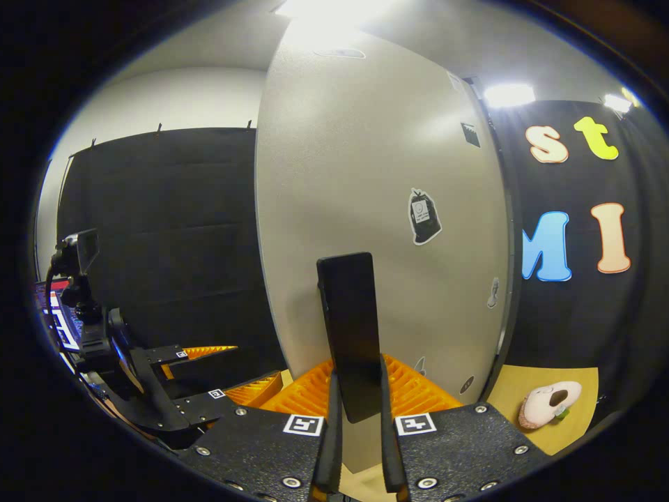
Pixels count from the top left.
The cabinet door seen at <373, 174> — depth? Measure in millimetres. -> 146 millimetres
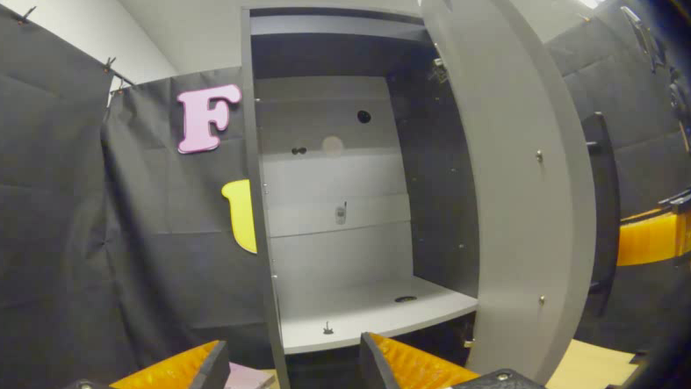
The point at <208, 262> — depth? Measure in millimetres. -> 900 millimetres
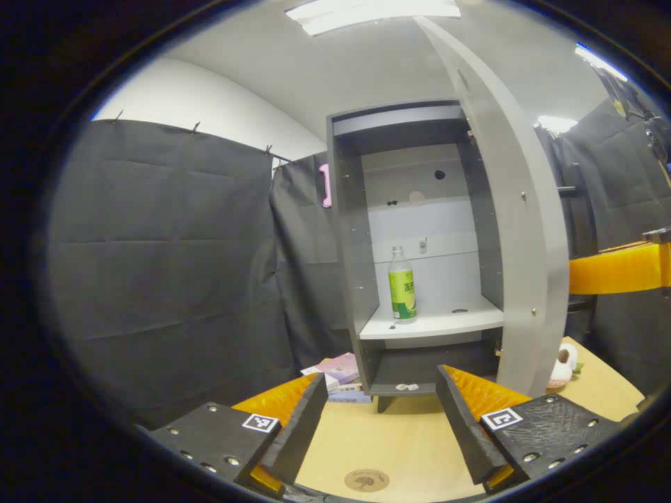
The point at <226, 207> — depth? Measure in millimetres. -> 1136 millimetres
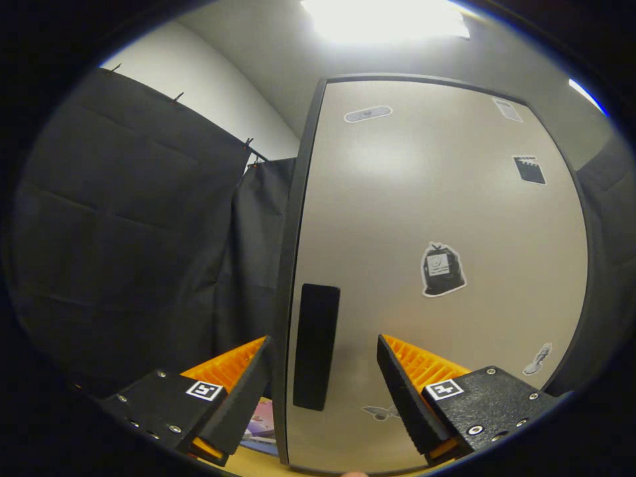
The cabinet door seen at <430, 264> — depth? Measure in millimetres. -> 155 millimetres
